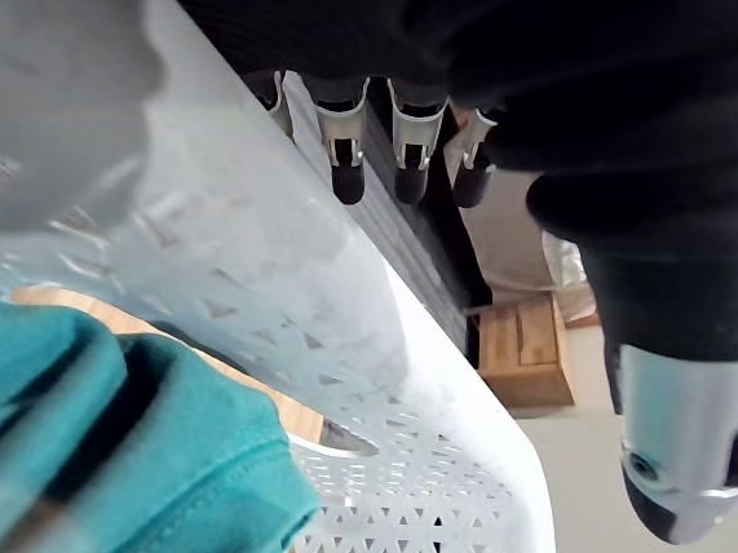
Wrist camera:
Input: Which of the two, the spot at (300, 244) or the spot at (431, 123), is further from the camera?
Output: spot at (431, 123)
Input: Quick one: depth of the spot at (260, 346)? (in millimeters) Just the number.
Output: 88
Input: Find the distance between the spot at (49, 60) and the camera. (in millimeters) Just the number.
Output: 52
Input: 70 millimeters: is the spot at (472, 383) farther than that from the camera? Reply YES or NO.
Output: YES.
